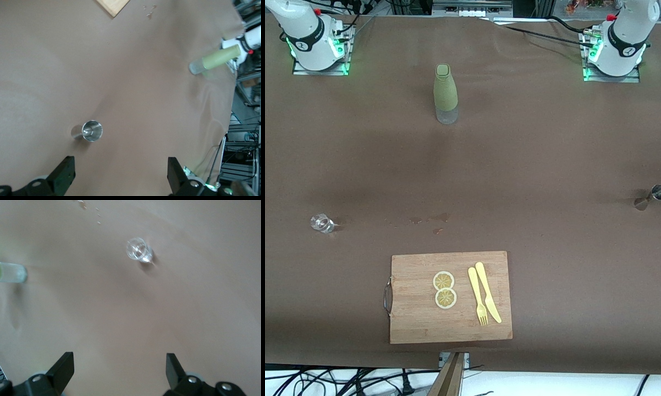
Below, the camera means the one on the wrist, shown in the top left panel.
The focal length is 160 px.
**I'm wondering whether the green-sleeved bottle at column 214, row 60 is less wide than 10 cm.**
Yes

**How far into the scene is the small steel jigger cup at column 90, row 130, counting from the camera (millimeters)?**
Around 379 mm

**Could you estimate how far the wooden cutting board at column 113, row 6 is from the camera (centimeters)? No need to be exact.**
Around 59 cm

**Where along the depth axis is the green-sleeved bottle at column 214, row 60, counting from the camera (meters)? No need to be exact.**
Around 0.73 m

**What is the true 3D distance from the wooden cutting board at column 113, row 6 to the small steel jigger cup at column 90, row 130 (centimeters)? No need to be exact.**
Around 48 cm

